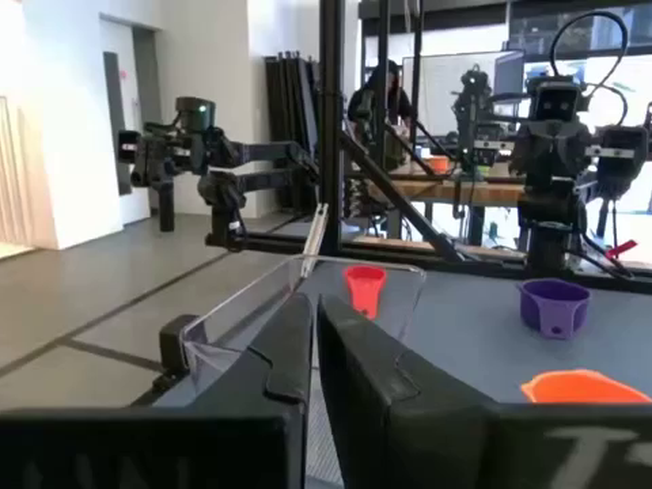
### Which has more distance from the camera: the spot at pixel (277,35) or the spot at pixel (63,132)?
Of the two, the spot at pixel (63,132) and the spot at pixel (277,35), the farther is the spot at pixel (277,35).

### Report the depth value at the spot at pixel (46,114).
From where the picture was taken, the spot at pixel (46,114) is about 10.8 feet away.

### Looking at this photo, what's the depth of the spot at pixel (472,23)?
The z-distance from the camera to the spot at pixel (472,23) is 10.4 feet.

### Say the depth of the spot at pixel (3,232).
The spot at pixel (3,232) has a depth from the camera of 11.4 feet.

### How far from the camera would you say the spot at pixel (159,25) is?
In this image, the depth of the spot at pixel (159,25) is roughly 13.5 feet.

